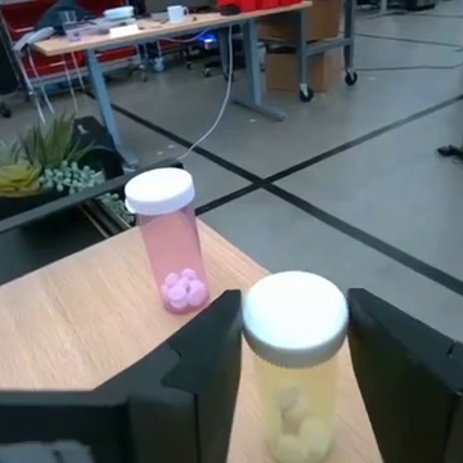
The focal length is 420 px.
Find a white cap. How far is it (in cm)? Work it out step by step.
Pixel: (295, 306)
Edges: (295, 272), (295, 367)
Apparent size = 367 − 272 = 95 px
Actual size ≈ 2.5 cm
Distance = focal length × actual size / apparent size = 420 × 2.5 / 95 = 11.1 cm
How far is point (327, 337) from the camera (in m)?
0.094
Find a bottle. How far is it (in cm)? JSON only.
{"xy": [161, 188], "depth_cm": 15.9}
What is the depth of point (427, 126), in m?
2.822
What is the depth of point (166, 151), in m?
2.875
